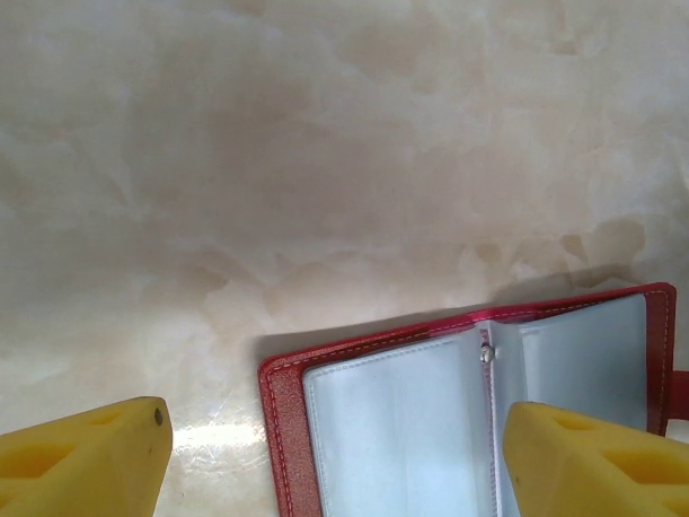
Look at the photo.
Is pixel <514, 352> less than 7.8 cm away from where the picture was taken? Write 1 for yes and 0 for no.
0
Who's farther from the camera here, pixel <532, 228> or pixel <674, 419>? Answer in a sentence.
Comparing how far pixel <532, 228> and pixel <674, 419> are from the camera, the farther is pixel <674, 419>.
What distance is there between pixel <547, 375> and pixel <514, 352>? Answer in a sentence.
The 3D distance between pixel <547, 375> and pixel <514, 352> comes to 1.5 cm.
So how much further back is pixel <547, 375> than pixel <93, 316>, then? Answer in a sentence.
The difference in camera distance, pixel <547, 375> minus pixel <93, 316>, is 2.8 cm.
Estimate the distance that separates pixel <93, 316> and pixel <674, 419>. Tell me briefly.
Straight-line distance, pixel <93, 316> to pixel <674, 419>: 23.4 cm.
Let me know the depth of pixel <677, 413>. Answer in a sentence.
The estimated depth of pixel <677, 413> from the camera is 18.0 cm.
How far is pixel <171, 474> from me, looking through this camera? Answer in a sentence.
From the lens, pixel <171, 474> is about 13.6 cm away.
